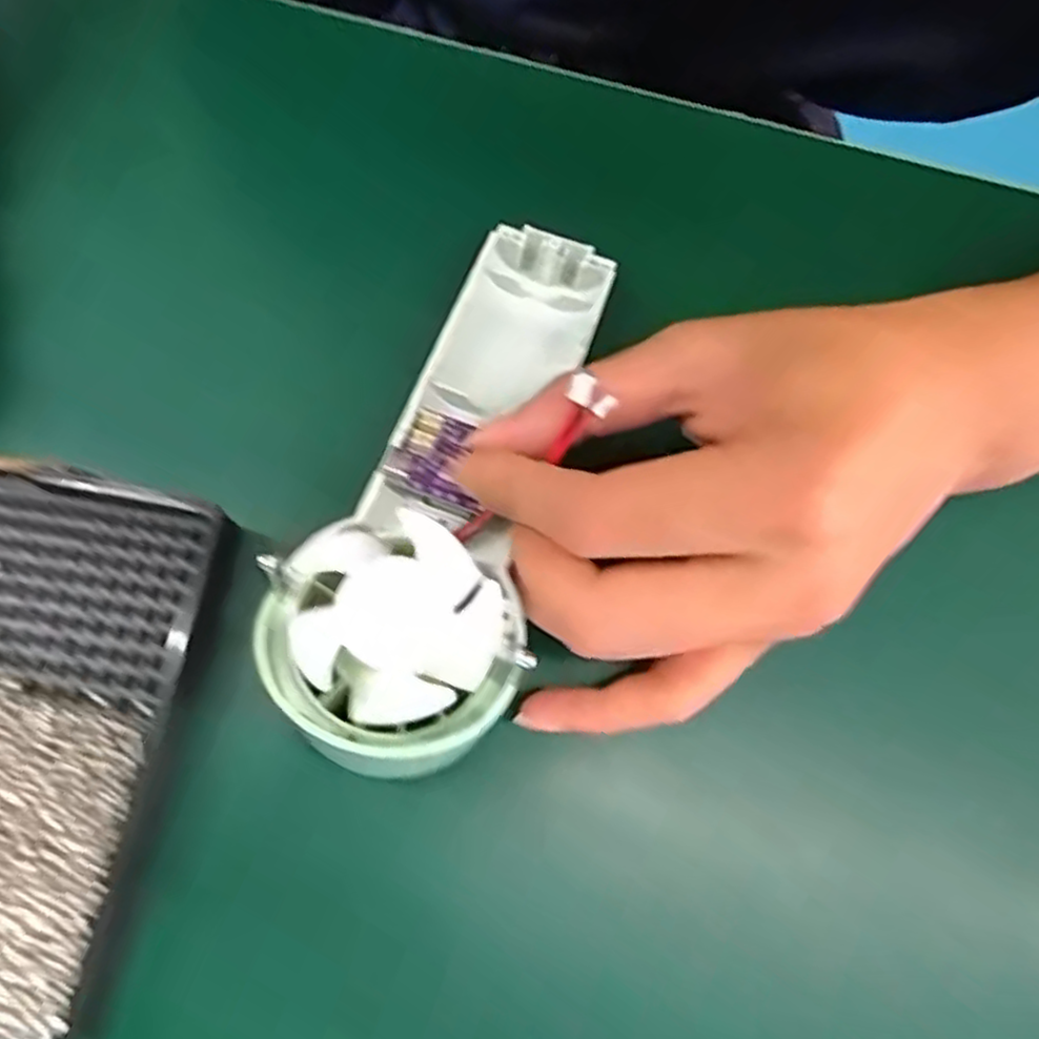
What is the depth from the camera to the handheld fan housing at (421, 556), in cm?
21.6
